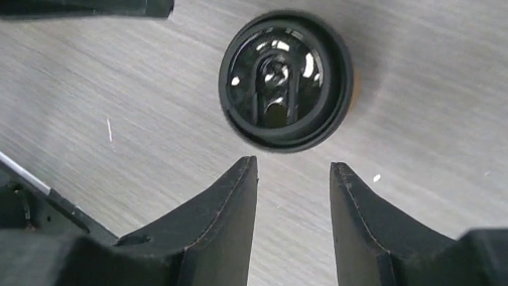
Input: The black lid at (287,73) width?
Options: 8 cm | 6 cm
Output: 8 cm
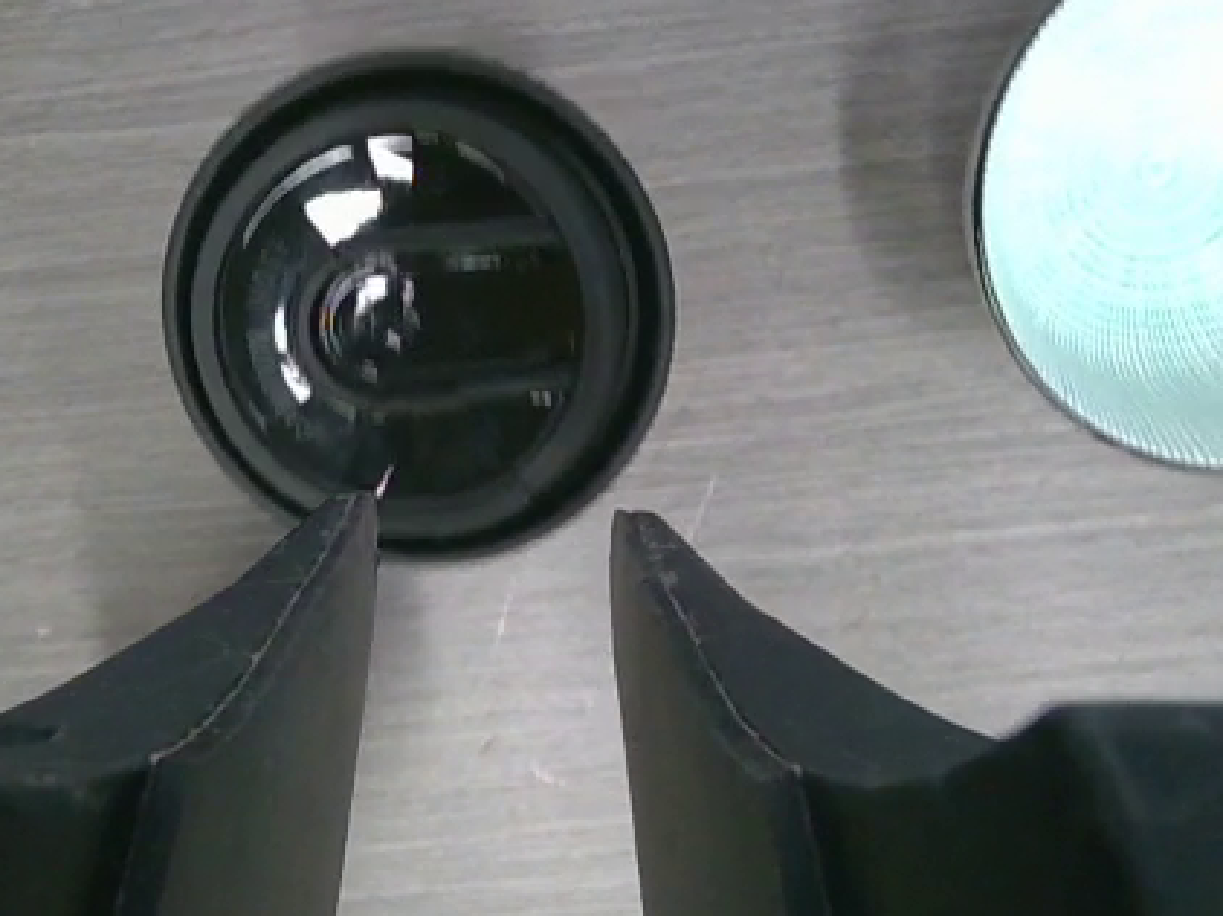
Input: The lid at (418,291) width?
Options: 6 cm | 8 cm | 19 cm | 13 cm
Output: 8 cm
